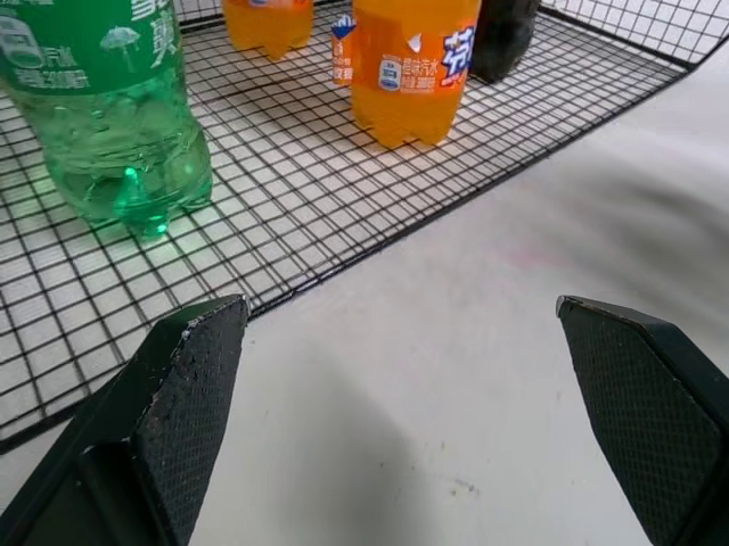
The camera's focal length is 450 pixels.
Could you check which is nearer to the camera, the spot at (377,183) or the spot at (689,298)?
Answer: The closer one is the spot at (689,298).
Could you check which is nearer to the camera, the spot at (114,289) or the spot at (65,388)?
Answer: The closer one is the spot at (65,388).
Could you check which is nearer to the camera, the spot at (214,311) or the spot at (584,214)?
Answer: The closer one is the spot at (214,311).
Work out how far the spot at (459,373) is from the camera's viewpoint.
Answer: It's about 155 millimetres away.
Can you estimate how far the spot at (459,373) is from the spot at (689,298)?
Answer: Roughly 110 millimetres.
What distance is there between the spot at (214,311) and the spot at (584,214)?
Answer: Around 196 millimetres, point to point.
